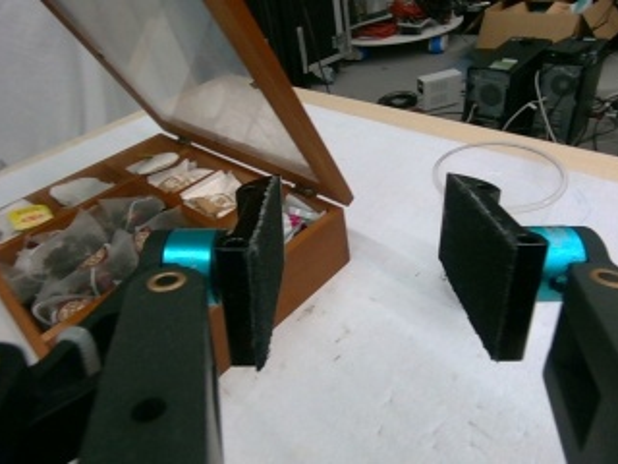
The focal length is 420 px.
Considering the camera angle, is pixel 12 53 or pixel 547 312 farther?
pixel 12 53

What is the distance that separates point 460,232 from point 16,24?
1.905m

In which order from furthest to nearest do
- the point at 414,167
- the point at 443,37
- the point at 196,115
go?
1. the point at 443,37
2. the point at 414,167
3. the point at 196,115

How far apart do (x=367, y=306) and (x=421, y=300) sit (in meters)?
0.037

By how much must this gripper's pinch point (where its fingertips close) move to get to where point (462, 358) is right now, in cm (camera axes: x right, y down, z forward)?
(7.8, 7.0, 13.5)

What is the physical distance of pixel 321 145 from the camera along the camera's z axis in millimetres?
256

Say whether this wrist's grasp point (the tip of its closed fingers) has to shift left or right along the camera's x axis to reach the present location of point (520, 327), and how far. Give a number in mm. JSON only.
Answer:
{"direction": "right", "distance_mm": 28}

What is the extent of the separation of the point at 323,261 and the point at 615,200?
24.9 cm

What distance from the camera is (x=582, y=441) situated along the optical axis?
67 millimetres

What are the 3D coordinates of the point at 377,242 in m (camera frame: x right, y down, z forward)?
(0.056, 0.009, 0.341)

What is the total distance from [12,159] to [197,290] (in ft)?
6.306

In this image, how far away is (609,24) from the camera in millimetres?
2123

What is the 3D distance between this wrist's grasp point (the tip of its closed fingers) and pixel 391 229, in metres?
0.245

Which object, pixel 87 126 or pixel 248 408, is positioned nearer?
pixel 248 408

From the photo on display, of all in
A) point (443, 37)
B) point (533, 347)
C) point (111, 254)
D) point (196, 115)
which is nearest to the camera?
point (533, 347)

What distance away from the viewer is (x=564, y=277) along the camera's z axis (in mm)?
80

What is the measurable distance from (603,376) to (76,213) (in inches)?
14.83

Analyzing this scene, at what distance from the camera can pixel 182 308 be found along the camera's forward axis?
0.224 ft

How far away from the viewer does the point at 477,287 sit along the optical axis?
0.300ft

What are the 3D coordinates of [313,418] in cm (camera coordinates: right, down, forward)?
(0.3, 10.5, 23.5)

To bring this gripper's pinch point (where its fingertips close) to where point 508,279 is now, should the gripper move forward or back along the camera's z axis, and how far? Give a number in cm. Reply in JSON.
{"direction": "back", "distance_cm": 3.4}

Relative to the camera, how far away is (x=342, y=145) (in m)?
0.477

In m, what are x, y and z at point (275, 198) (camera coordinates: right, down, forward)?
(-0.008, -0.009, 0.107)

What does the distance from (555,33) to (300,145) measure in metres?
2.389

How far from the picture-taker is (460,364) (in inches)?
9.62

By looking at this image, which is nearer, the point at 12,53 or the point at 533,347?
the point at 533,347

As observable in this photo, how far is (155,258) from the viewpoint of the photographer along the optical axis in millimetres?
86
